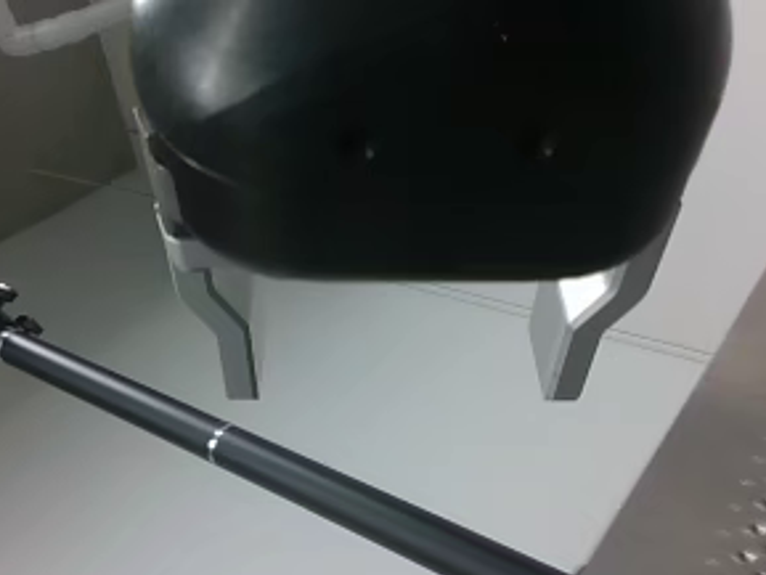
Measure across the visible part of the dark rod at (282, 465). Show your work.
Physical size ≈ 2.9 cm
Edge pixels: (270, 492), (289, 451)
Size in pixels = √((289 − 270)² + (492 − 451)²) = 45 px
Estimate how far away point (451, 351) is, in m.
1.696
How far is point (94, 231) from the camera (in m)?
2.362
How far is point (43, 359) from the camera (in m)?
0.669
